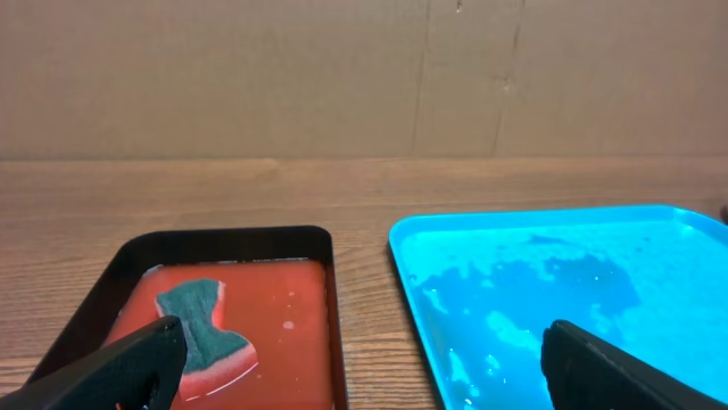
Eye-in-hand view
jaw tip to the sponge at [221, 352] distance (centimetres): 19.2
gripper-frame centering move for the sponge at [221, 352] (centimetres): left by 9.7, down by 12.6
